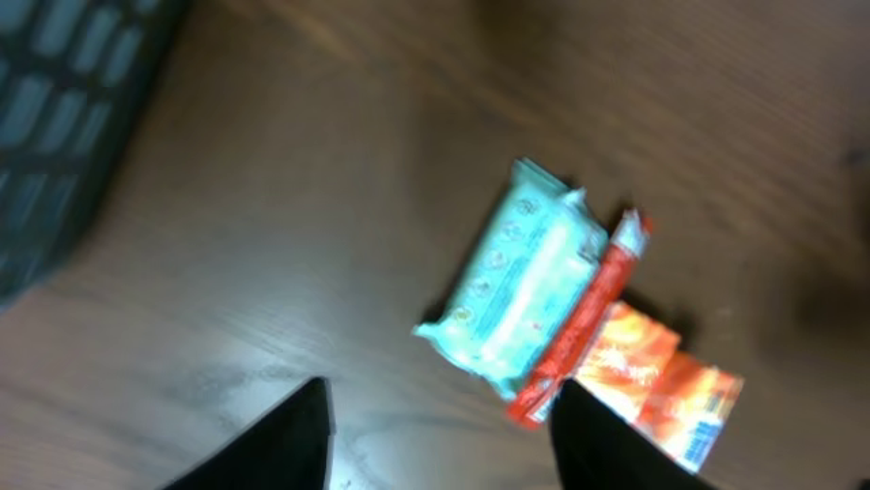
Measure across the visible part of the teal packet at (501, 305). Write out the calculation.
True size ≈ 12.6 cm
Endpoints: (463, 369), (571, 191)
Size in the image = √((571 − 463)² + (369 − 191)²) = 208 px
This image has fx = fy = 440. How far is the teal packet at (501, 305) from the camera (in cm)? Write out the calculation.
Depth = focal length × true size ÷ size in the image = 440 × 12.6 ÷ 208 = 26.7 cm
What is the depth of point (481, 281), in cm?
25.6
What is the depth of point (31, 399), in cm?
24.7
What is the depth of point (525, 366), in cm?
26.1
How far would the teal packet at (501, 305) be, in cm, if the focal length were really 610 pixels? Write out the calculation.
Depth = focal length × true size ÷ size in the image = 610 × 12.6 ÷ 208 = 37.0 cm
